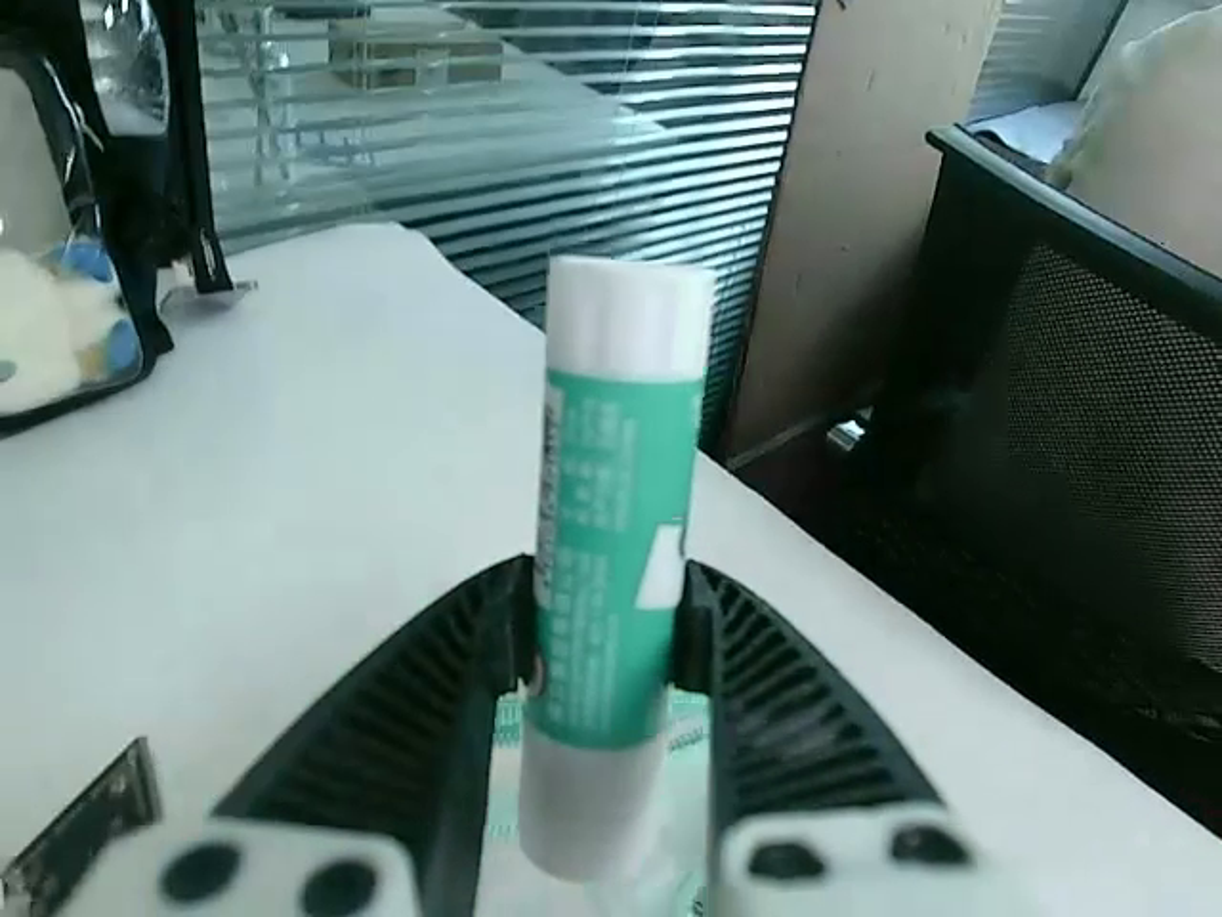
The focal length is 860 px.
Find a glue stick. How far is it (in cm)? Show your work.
Location: (625, 323)
Opposite edges: (534, 567), (683, 575)
Size in pixels = sqrt((683 - 534)**2 + (575 - 567)**2) = 149 px
Physical size ~ 2.2 cm
Depth = focal length * physical size / size in pixels = 860 * 2.2 / 149 = 12.7 cm
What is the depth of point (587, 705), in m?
0.130
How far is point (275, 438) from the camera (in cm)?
52.4
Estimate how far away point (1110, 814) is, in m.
0.435
